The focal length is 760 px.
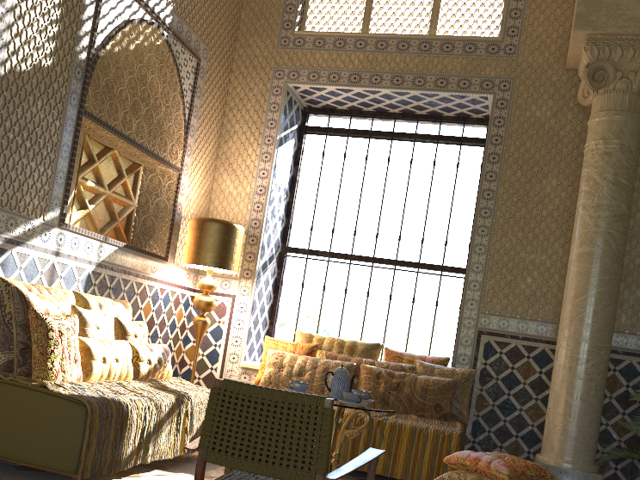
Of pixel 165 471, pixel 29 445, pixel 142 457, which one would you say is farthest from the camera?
pixel 165 471

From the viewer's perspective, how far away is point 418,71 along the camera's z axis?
1044 cm

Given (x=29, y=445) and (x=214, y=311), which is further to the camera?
(x=214, y=311)

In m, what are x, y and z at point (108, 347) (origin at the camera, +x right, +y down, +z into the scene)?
(-2.00, 1.02, 7.05)

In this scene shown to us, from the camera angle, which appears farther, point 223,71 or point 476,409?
point 223,71

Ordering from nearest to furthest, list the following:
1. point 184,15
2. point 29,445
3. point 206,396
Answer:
1. point 29,445
2. point 206,396
3. point 184,15

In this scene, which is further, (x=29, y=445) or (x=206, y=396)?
(x=206, y=396)

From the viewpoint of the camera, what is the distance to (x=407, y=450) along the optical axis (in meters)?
8.34

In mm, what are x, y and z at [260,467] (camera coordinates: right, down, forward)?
(-282, 1078, 3527)

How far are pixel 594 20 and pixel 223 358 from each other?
242 inches

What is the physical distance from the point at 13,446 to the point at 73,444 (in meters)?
0.54

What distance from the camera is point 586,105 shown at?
9485mm

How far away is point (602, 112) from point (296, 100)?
4336mm

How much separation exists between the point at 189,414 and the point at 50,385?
1880mm

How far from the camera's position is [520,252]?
31.9 ft

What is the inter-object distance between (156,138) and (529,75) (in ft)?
15.7

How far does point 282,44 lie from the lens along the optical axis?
10988 mm

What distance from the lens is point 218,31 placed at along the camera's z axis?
10.5 metres

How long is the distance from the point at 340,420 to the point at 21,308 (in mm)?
3008

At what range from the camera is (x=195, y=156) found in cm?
1025

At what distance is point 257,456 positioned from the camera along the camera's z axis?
3.54 meters

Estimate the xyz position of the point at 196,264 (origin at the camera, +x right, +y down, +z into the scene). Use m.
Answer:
(-1.55, 0.31, 9.51)

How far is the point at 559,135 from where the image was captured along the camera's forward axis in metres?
9.88
